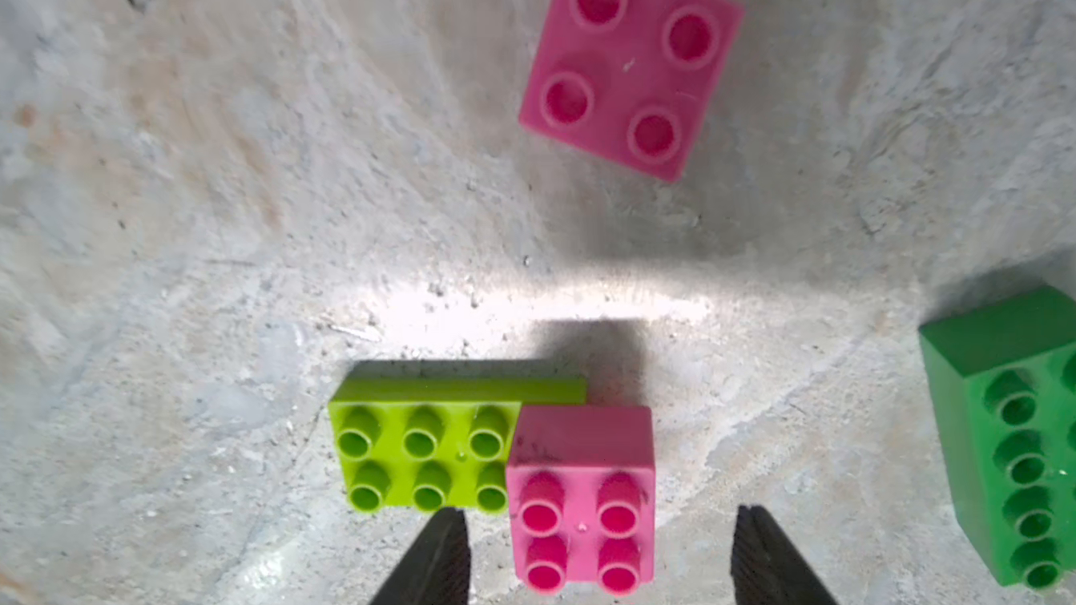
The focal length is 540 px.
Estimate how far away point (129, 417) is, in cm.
14.4
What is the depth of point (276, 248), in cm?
12.8
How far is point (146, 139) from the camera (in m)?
0.120
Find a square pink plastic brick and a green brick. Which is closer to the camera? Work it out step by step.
Square pink plastic brick: pixel (640, 33), depth: about 9.4 cm
Green brick: pixel (1025, 367), depth: about 11.6 cm
Compare the depths: 9.4 < 11.6
Closer to the camera: square pink plastic brick
